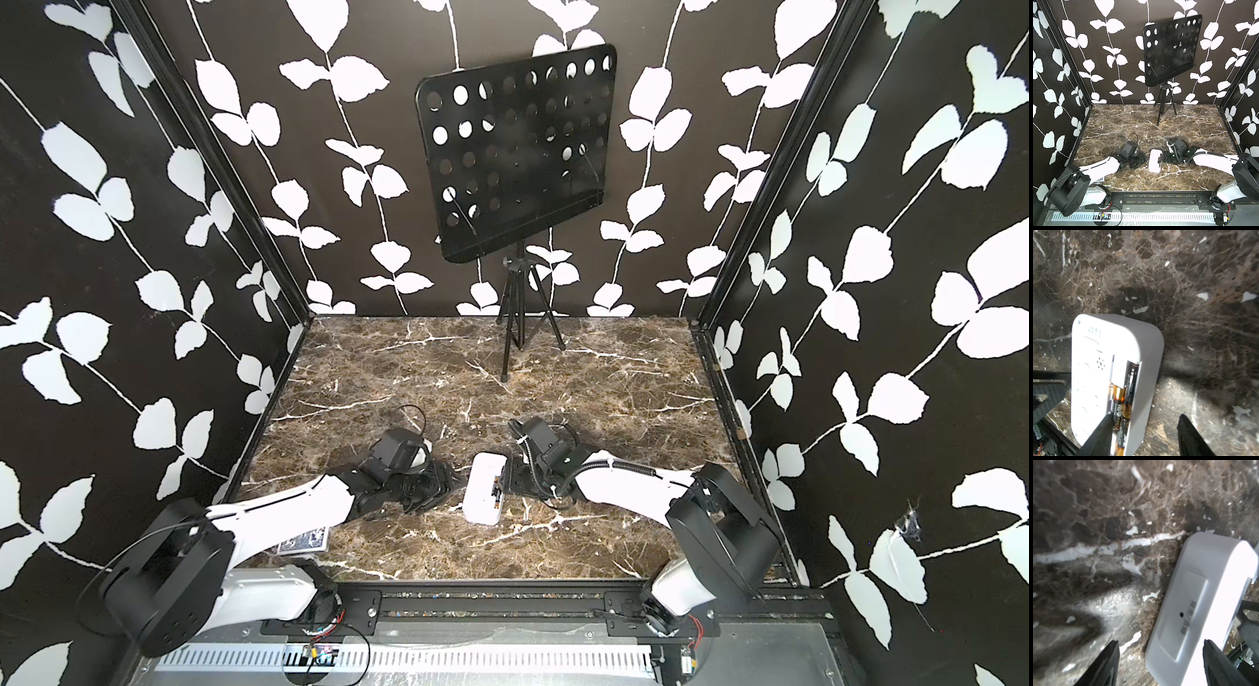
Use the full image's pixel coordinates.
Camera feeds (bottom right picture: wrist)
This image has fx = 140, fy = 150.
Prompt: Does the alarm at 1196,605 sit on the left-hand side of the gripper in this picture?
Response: No.

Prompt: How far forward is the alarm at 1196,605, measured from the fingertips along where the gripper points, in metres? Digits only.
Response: 0.020

